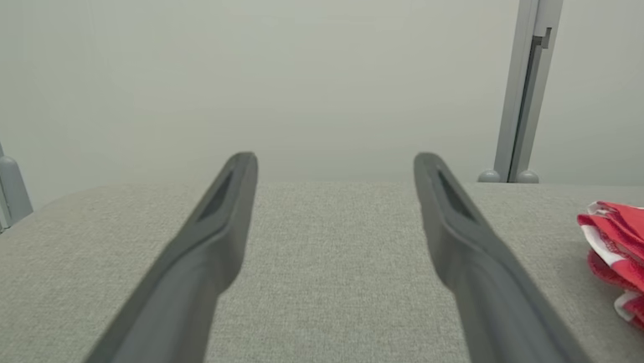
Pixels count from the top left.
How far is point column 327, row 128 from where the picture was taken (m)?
Approx. 0.777 metres.
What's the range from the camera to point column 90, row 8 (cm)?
Approx. 72.6 centimetres.
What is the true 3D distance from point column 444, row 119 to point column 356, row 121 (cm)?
Approx. 16.3 centimetres.
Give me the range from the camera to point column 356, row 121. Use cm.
Approx. 76.2 centimetres.
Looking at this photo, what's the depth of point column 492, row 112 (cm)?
Approx. 72.0 centimetres.
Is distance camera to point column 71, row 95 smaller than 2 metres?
Yep.
